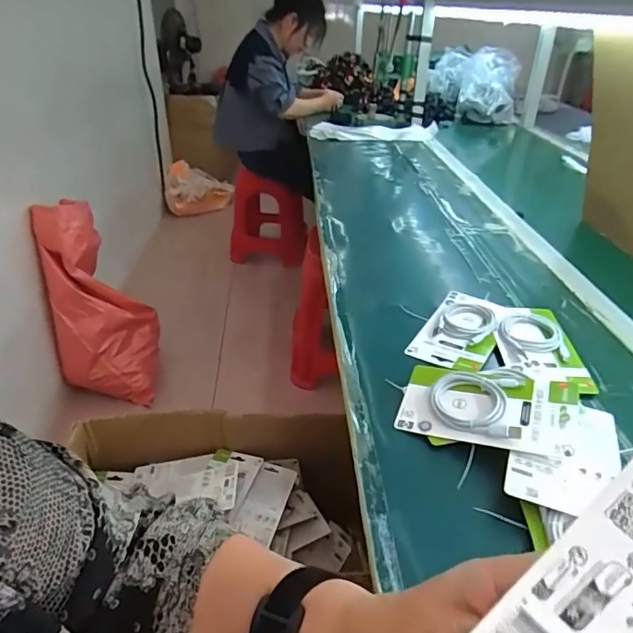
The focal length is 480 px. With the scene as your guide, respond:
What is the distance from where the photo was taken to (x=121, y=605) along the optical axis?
0.982ft

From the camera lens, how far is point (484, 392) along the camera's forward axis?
1.782 ft

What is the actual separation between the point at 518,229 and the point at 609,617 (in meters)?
0.98

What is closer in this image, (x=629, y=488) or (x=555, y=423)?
(x=629, y=488)

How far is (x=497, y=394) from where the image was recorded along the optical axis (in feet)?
1.73

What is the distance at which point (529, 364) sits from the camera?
0.60 m

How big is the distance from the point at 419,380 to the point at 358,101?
205.7 cm

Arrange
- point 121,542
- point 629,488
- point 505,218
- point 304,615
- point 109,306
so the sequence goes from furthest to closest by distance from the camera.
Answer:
point 109,306 → point 505,218 → point 121,542 → point 304,615 → point 629,488

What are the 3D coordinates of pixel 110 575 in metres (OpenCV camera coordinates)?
(-0.128, 0.161, 0.296)

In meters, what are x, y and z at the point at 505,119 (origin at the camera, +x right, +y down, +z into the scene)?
(0.758, -0.793, 1.916)

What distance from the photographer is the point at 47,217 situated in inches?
54.33

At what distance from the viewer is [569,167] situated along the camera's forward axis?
5.756 feet

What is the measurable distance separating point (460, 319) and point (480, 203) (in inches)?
22.01

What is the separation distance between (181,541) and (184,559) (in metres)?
0.01

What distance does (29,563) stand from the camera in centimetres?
25.1

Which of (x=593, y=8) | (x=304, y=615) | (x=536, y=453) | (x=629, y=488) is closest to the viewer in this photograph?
(x=629, y=488)

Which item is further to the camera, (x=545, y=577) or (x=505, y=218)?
(x=505, y=218)

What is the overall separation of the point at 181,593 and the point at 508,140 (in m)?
2.11

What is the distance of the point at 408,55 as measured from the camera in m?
1.81

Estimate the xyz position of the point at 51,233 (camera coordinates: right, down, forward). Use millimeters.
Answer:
(-774, -242, 1390)

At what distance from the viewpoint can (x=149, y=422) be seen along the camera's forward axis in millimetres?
922

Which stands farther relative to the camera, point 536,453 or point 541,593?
point 536,453

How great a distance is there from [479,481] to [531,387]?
12.8cm
